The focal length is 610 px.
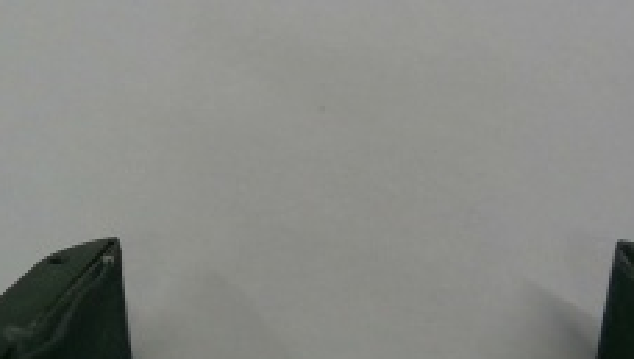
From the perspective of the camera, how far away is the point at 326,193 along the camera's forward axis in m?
0.12

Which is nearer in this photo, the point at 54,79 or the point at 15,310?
the point at 15,310

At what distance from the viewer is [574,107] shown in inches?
5.26

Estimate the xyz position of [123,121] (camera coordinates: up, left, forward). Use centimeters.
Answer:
(1.2, 4.1, 12.9)

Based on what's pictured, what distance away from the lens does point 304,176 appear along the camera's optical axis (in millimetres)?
122

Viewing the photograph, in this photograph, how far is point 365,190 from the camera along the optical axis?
0.395 ft

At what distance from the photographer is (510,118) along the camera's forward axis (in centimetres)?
13.1

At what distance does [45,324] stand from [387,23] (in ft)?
0.36

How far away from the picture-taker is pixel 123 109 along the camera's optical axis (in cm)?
13.0

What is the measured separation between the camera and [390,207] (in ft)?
0.39

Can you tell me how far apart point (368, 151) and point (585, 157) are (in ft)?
0.15

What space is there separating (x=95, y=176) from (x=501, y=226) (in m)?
0.08

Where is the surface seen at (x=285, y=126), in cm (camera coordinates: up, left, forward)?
(1.1, 0.7, 12.8)

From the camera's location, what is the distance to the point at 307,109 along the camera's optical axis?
13.1cm

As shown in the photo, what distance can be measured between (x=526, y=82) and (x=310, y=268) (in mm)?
67

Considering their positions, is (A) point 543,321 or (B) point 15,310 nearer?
(B) point 15,310

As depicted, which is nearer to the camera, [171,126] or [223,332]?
[223,332]

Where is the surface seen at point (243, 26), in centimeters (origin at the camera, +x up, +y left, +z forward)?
(3.5, 1.7, 14.5)

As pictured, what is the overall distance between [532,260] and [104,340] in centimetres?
7.8

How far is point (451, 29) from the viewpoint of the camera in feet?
0.48

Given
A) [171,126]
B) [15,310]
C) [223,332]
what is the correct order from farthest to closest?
[171,126]
[223,332]
[15,310]

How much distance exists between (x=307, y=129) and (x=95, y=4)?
63 millimetres

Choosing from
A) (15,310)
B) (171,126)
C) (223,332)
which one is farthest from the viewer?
(171,126)
